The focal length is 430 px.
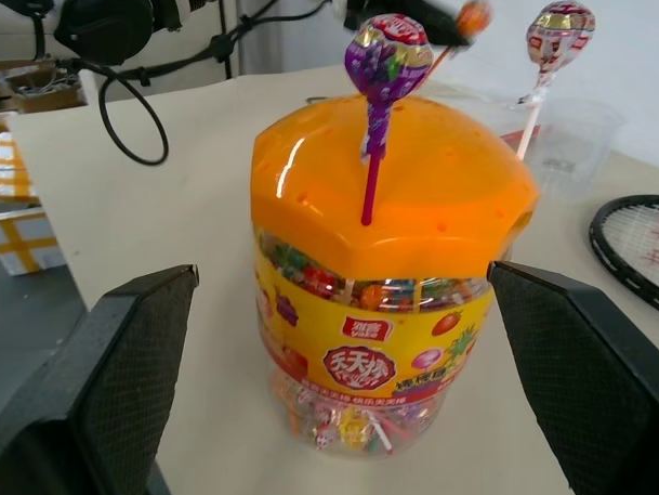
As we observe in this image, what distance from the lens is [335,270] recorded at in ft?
0.553

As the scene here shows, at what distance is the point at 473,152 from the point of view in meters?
0.189

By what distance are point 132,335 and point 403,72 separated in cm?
9.9

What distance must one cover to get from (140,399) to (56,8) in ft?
1.003

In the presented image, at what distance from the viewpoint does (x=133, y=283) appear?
3.18 inches

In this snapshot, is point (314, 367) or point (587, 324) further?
point (314, 367)

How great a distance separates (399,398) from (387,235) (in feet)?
0.348

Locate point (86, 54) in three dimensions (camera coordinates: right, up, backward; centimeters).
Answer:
(-17.1, 13.6, -29.4)

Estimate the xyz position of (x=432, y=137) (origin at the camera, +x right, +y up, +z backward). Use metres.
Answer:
(0.045, 0.049, -0.188)

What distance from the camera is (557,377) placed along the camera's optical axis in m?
0.075

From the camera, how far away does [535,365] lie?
0.272 feet

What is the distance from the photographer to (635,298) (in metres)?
0.396

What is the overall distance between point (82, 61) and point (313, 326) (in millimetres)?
262

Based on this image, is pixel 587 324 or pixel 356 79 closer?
pixel 587 324

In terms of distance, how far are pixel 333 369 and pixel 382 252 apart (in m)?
0.078

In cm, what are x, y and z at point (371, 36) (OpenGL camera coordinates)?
(1.2, 6.1, -12.1)

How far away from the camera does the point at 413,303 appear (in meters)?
0.178

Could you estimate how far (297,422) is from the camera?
26.9 centimetres

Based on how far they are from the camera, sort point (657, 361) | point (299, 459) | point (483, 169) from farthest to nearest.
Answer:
point (299, 459)
point (483, 169)
point (657, 361)

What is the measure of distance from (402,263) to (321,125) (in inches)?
3.21

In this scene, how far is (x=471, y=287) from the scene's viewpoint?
18.4cm

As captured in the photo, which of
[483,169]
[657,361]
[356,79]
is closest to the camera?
[657,361]

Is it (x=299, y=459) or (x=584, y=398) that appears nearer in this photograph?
(x=584, y=398)
